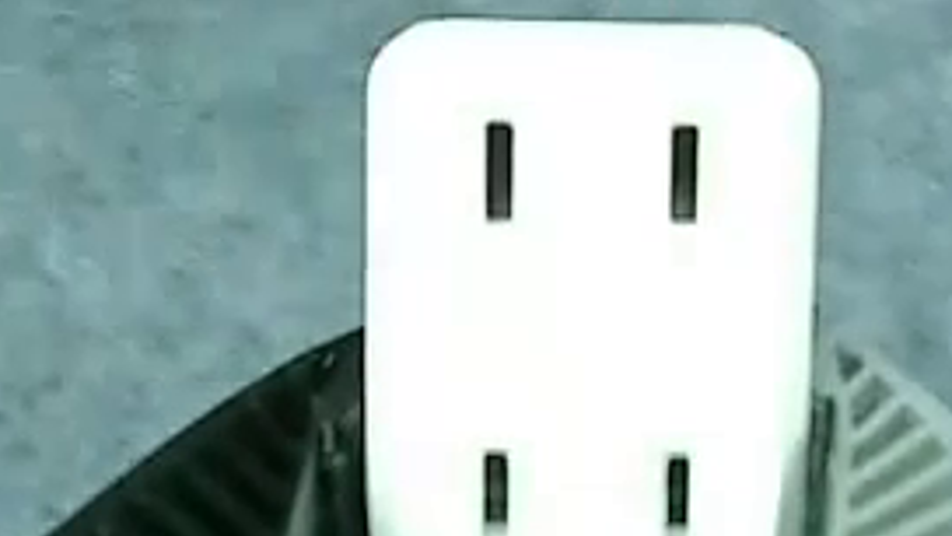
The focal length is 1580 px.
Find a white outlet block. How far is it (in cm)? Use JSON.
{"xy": [593, 366], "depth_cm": 11.6}
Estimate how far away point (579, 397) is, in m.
0.117
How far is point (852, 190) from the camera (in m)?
0.214
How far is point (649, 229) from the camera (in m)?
0.114
